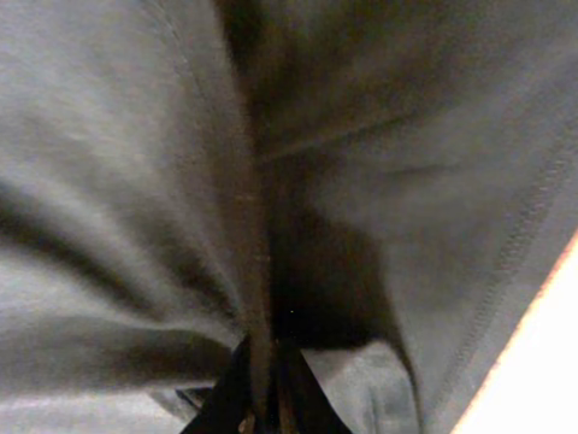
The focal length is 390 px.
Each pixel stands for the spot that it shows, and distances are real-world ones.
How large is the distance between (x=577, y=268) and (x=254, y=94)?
116 mm

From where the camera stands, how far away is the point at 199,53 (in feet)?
0.333

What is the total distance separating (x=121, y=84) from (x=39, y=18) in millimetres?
24

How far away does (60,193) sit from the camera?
12.4cm

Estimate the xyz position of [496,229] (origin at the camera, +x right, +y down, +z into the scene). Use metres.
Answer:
(0.065, 0.004, 0.126)

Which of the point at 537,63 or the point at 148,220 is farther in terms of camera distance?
the point at 148,220

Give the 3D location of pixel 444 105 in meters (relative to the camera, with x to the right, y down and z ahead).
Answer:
(0.042, -0.030, 0.107)

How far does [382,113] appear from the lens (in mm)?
108

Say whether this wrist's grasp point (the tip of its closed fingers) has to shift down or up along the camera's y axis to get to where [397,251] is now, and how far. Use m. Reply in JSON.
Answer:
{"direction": "up", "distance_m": 0.023}

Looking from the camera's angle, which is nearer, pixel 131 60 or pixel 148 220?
pixel 131 60

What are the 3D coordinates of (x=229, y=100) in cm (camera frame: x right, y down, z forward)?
(-1.7, -3.2, 10.7)

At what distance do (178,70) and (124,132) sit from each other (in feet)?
0.085

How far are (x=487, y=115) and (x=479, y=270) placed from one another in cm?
5.3

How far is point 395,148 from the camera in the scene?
11.4 cm

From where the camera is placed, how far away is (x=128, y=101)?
0.108 metres

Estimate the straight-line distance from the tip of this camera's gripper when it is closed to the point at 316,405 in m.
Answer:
0.035

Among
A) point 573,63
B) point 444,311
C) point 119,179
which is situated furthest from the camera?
point 444,311

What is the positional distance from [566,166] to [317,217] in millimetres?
72

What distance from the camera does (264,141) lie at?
4.39 inches

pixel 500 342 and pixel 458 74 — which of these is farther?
pixel 500 342

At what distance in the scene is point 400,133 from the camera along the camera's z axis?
11.1 centimetres

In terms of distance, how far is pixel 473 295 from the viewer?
0.457 ft

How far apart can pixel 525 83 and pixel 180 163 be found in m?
0.097

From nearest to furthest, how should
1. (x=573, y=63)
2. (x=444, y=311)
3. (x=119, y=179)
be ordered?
1. (x=573, y=63)
2. (x=119, y=179)
3. (x=444, y=311)

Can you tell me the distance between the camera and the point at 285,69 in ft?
0.335

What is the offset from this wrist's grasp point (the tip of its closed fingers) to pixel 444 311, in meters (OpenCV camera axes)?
(0.062, 0.000, 0.050)

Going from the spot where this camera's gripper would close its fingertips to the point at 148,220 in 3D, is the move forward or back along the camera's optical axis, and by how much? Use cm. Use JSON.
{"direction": "forward", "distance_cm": 3.4}
